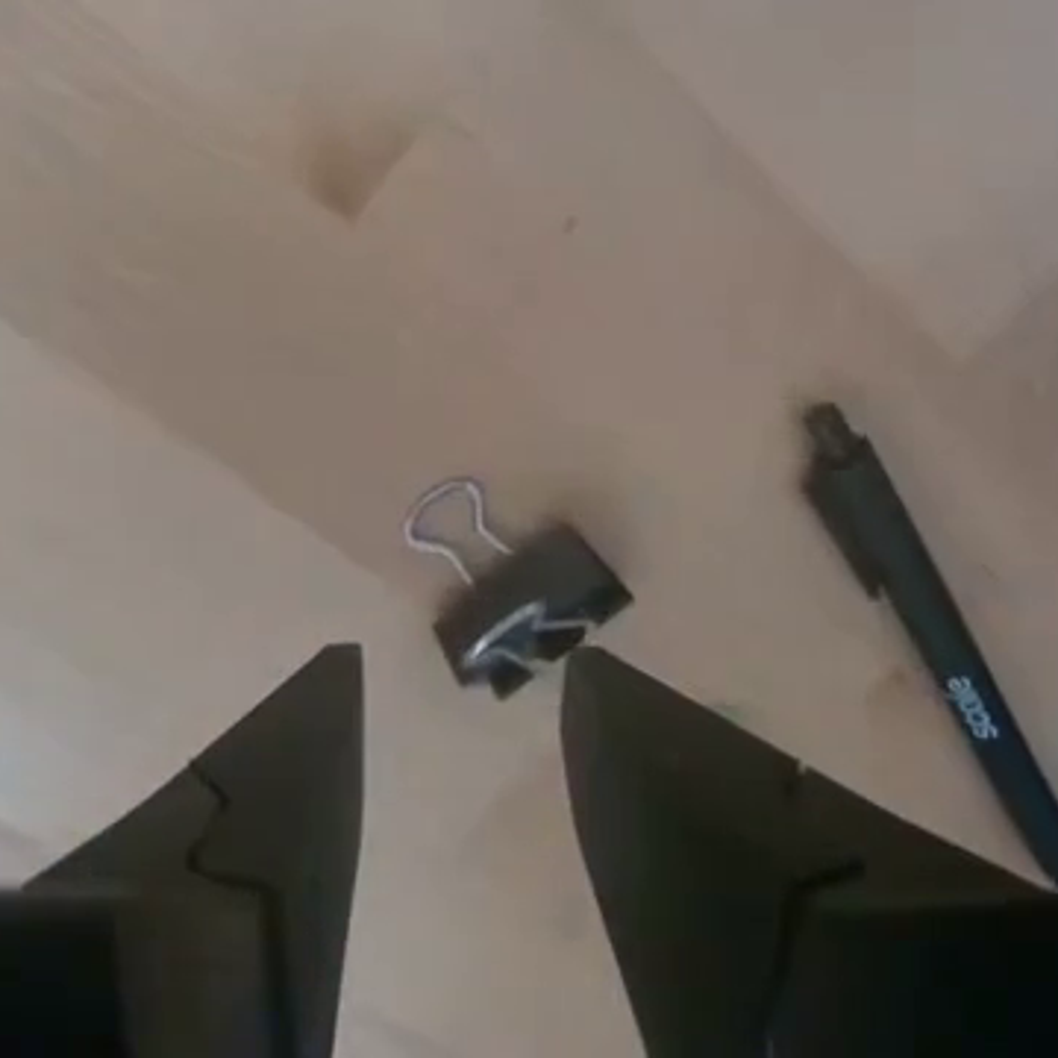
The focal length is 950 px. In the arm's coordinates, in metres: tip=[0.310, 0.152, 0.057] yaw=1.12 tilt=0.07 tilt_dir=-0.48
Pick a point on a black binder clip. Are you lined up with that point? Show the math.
Black binder clip: at (545, 592)
Going straight down, the gripper lands at: (454, 478)
Offset right in the picture: about 0.016 m
Offset up in the picture: about -0.020 m
Picture right, in the arm's axes = (cos(yaw), sin(yaw)) = (cos(1.12), sin(1.12)) = (0.436, 0.900)
Picture up, in the arm's axes = (-sin(yaw), cos(yaw)) = (-0.900, 0.436)
Move = offset right * picture right + offset up * picture up = 0.016 * (0.436, 0.900) + (-0.020) * (-0.900, 0.436) = (0.025, 0.006) m
New position = tip + move = (0.310, 0.152) + (0.025, 0.006) = (0.335, 0.158) m
Distance to move = sqrt(0.025^2 + 0.006^2) = 0.026 m
Lined up (within 0.02 m)? 0.026 >= 0.02, so no
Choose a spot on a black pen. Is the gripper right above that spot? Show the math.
Black pen: at (850, 489)
Going straight down, the gripper lands at: (454, 478)
Offset right in the picture: about 0.069 m
Offset up in the picture: about -0.001 m
Picture right, in the arm's axes = (cos(yaw), sin(yaw)) = (cos(1.12), sin(1.12)) = (0.436, 0.900)
Picture up, in the arm's axes = (-sin(yaw), cos(yaw)) = (-0.900, 0.436)
Move = offset right * picture right + offset up * picture up = 0.069 * (0.436, 0.900) + (-0.001) * (-0.900, 0.436) = (0.031, 0.062) m
New position = tip + move = (0.310, 0.152) + (0.031, 0.062) = (0.341, 0.214) m
Distance to move = sqrt(0.031^2 + 0.062^2) = 0.069 m
Lined up (within 0.02 m)? 0.069 >= 0.02, so no
